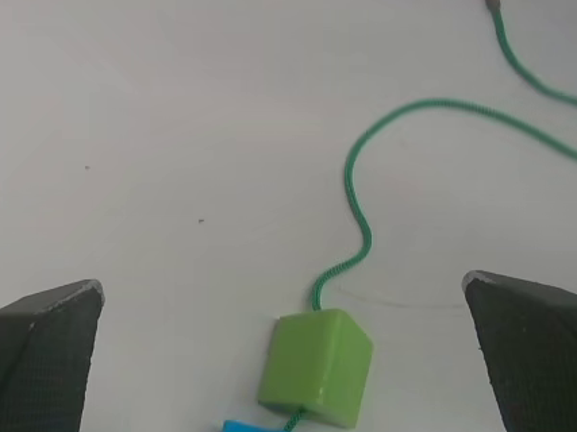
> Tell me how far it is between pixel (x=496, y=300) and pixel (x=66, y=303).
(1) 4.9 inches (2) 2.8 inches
2
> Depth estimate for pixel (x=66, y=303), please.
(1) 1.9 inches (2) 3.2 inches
2
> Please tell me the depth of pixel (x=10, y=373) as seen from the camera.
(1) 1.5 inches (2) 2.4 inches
2
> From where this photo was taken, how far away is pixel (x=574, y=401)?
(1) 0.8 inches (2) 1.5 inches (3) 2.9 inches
3
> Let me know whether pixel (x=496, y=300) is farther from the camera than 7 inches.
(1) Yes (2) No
2
